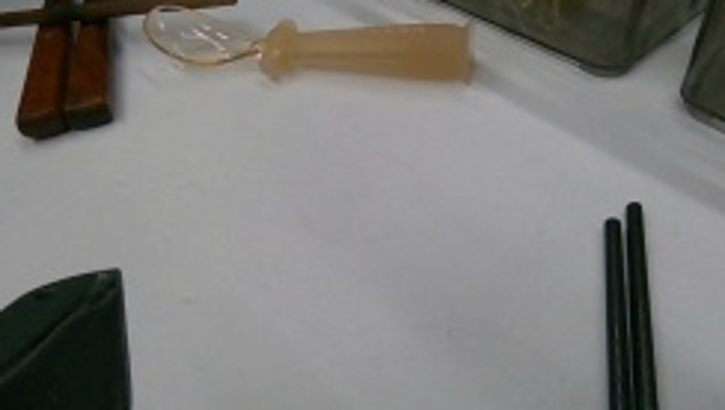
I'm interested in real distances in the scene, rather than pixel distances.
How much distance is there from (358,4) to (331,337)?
0.166 metres

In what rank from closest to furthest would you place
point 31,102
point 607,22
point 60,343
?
point 60,343, point 607,22, point 31,102

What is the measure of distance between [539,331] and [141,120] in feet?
0.533

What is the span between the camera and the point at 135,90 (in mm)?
254

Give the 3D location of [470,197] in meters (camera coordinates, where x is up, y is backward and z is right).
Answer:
(0.002, -0.192, 0.032)

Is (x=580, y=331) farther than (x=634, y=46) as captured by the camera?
No

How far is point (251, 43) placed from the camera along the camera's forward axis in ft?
0.856

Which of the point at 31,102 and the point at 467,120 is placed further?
the point at 31,102

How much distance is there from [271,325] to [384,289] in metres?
0.031

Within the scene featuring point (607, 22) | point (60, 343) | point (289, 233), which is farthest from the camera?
point (607, 22)

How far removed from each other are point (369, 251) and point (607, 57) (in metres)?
0.110

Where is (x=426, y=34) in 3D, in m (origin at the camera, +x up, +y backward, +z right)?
(0.060, -0.231, 0.023)

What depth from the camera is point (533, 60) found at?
0.236 m

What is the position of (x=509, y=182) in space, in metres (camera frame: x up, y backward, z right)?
(0.006, -0.194, 0.044)

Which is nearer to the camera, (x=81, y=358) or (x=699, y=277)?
(x=81, y=358)

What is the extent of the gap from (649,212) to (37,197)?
0.632 ft

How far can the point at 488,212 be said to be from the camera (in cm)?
18.7

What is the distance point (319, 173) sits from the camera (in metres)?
0.207

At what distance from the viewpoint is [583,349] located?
0.152 meters

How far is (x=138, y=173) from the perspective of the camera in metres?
0.219

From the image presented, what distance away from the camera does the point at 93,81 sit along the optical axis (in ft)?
0.802

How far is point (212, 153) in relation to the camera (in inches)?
8.71

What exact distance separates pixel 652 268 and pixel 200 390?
11.9cm
